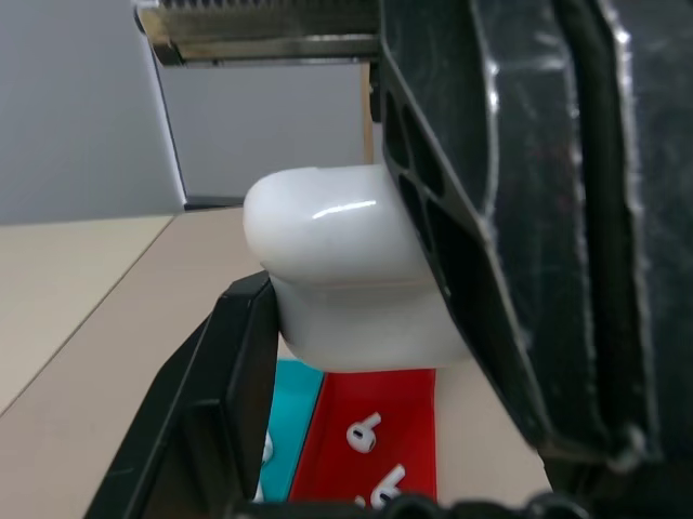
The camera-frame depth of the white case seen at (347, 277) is 7.4 centimetres.
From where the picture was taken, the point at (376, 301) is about 8.4 centimetres away.
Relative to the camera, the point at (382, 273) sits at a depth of 7.3 centimetres.
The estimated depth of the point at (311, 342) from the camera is 9.0 centimetres.
